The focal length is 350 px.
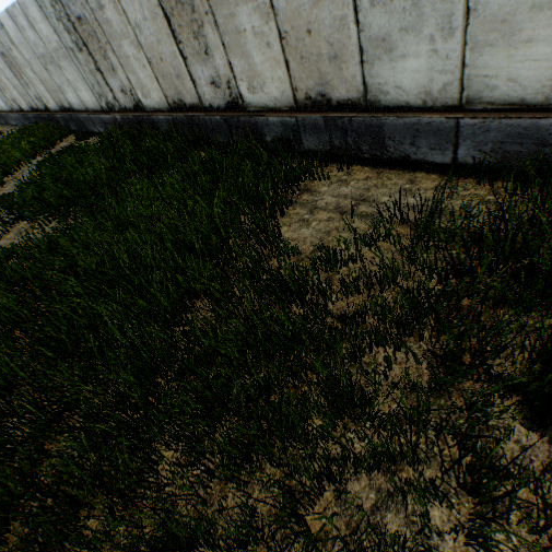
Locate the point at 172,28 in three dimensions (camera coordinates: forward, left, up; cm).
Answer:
(611, 184, 435)

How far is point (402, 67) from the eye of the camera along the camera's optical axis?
167 inches

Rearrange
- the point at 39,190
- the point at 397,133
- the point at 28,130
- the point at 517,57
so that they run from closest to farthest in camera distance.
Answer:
the point at 517,57, the point at 397,133, the point at 39,190, the point at 28,130

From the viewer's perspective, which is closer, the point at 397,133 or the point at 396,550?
the point at 396,550

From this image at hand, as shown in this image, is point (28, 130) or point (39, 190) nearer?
point (39, 190)

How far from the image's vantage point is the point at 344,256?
4.00m

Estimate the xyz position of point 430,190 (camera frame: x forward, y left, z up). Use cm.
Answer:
(471, -200, 111)

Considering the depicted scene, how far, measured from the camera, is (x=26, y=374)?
4.20 m

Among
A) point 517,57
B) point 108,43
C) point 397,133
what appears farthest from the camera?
point 108,43

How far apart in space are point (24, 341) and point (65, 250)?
1.71m

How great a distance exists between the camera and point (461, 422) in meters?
2.73

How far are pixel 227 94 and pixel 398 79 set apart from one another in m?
3.24

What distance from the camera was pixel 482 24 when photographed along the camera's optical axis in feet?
11.6

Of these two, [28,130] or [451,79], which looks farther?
[28,130]

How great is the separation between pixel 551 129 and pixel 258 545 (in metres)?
4.69

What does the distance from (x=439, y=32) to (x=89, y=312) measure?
17.1 ft

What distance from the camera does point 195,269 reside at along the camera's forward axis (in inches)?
178

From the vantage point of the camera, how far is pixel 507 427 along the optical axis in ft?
8.20

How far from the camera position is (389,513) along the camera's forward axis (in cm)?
245

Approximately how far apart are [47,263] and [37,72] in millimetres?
9122

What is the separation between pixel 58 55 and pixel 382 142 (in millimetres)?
9760

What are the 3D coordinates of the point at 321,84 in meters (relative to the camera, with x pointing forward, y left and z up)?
(5.06, -0.64, 2.72)

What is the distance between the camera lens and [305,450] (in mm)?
2401
